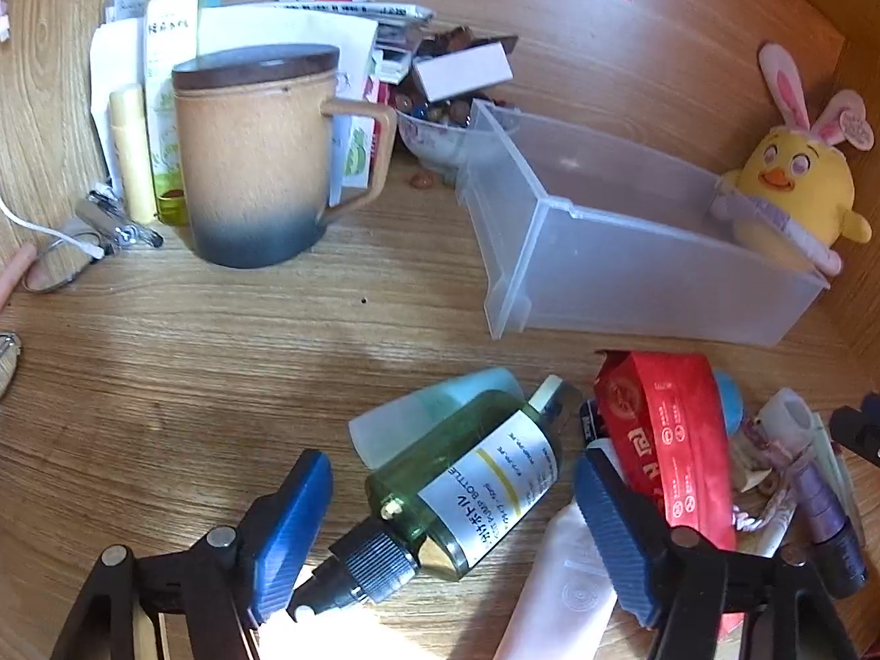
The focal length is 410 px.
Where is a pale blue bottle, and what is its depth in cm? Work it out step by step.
Location: (428, 409)
Opposite edges: (354, 448), (511, 372)
Size in the image = sqrt((511 - 354)^2 + (448 - 372)^2) = 174 px
Actual size: about 7.2 cm
Distance = focal length * actual size / size in the image = 410 * 7.2 / 174 = 17.0 cm
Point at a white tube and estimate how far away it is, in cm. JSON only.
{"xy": [547, 637], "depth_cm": 10.2}
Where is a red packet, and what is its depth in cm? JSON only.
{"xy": [666, 446], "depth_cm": 12.9}
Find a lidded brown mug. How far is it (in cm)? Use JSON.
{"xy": [256, 155], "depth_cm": 16.8}
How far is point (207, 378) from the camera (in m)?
0.16
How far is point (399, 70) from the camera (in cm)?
25.6
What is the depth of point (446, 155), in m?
0.31
